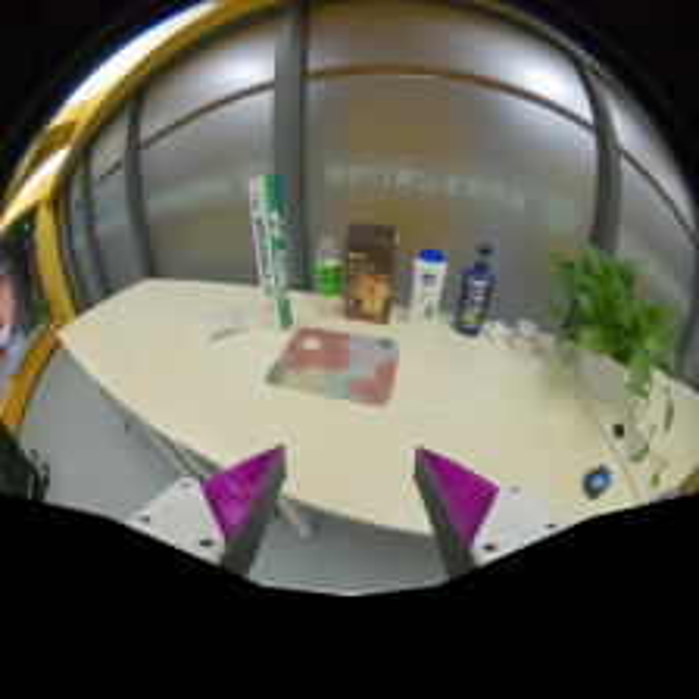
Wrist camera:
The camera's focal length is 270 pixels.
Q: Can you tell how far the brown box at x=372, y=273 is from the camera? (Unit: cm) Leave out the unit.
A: 62.8
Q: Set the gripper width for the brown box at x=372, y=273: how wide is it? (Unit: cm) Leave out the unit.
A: 12.0
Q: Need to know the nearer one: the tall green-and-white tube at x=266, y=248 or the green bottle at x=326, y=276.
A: tall green-and-white tube
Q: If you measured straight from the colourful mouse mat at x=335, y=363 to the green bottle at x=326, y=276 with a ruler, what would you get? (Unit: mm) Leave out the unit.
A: 231
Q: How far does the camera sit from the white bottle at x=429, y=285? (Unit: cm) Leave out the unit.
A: 62.0
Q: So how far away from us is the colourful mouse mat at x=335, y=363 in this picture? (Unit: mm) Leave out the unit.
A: 586
